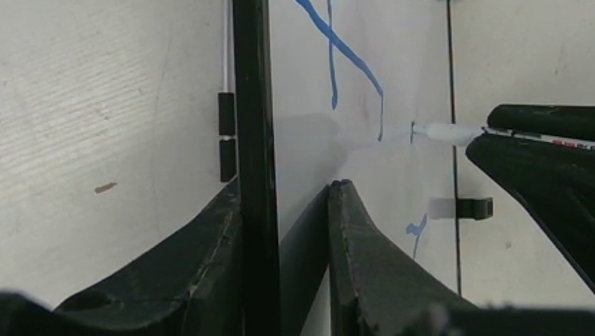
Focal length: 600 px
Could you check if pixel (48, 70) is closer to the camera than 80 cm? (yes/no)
yes
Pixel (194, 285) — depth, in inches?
It's roughly 3.2 in from the lens.
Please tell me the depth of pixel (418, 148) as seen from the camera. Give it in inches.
Around 10.3 in.
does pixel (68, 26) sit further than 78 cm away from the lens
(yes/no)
no
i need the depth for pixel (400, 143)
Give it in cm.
It's roughly 22.3 cm from the lens.
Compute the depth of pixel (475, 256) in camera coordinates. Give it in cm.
Roughly 41.6 cm.
